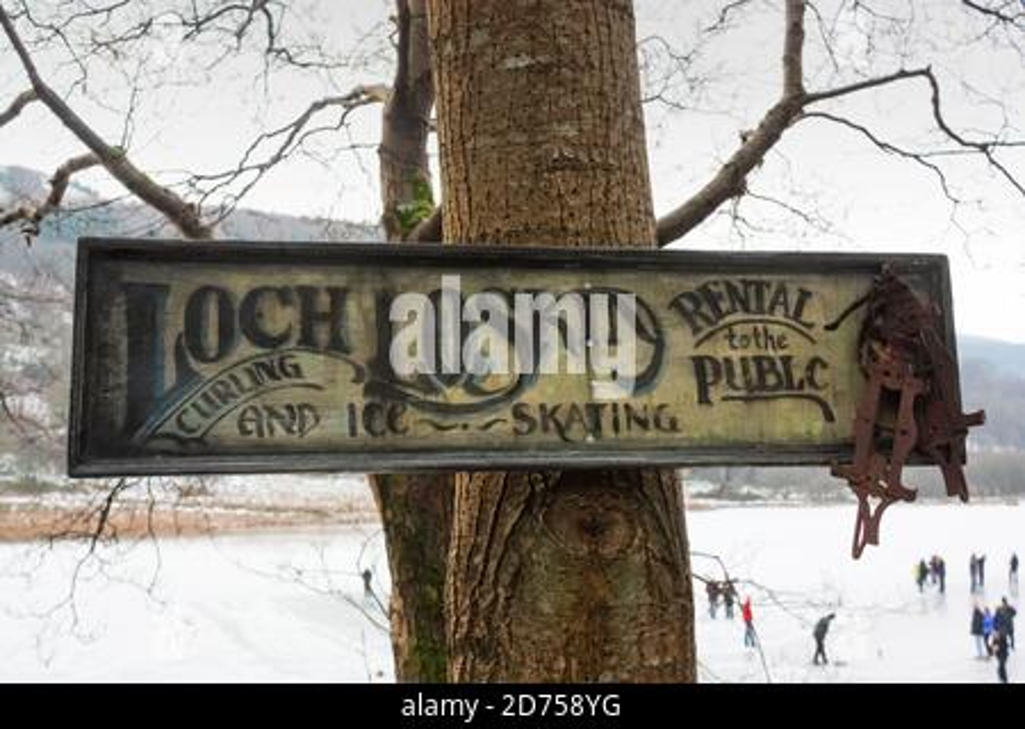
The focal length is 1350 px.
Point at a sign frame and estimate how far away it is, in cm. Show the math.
Position in the image: (458, 258)
Opposite edges: (76, 367), (950, 326)
Apparent span = sqrt((950 - 76)^2 + (367 - 326)^2) = 875 px
Physical span: about 110.1 cm
Depth = focal length * physical span / apparent span = 1350 * 110.1 / 875 = 169.9 cm
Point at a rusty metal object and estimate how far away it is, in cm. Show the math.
Position in the image: (905, 395)
Opposite edges: (878, 543), (905, 283)
Apparent span = sqrt((905 - 878)^2 + (543 - 283)^2) = 261 px
Physical span: about 33.7 cm
Depth = focal length * physical span / apparent span = 1350 * 33.7 / 261 = 174.3 cm
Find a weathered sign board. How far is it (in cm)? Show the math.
Position in the image: (474, 383)
Opposite edges: (78, 363), (953, 349)
Apparent span = sqrt((953 - 78)^2 + (363 - 349)^2) = 875 px
Physical span: about 109.7 cm
Depth = focal length * physical span / apparent span = 1350 * 109.7 / 875 = 169.3 cm
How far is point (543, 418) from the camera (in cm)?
169.3
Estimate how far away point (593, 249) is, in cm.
171.7
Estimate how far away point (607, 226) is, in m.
1.76
